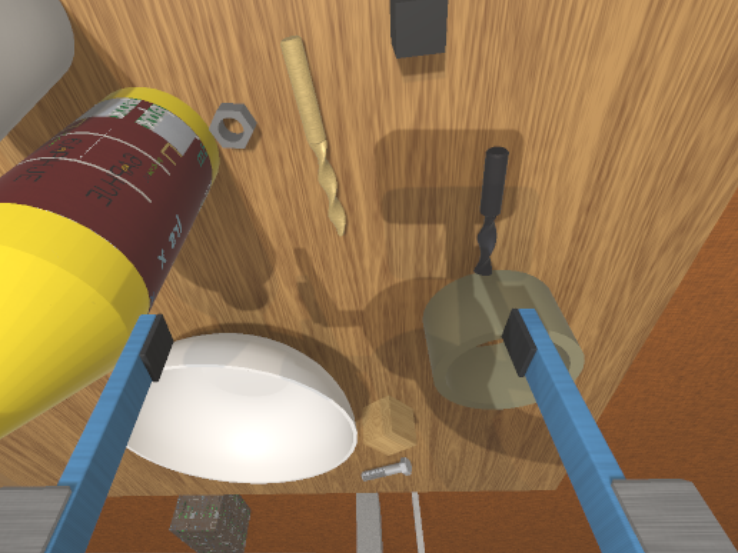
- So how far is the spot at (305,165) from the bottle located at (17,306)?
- Best guess: 6 inches.
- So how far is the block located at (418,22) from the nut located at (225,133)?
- Best guess: 4 inches.
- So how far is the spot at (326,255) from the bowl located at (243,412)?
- Best guess: 8 inches.
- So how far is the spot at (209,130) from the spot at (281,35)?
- Best guess: 2 inches.
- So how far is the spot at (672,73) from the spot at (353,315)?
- Best guess: 9 inches.
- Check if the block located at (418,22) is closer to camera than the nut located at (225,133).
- Yes.
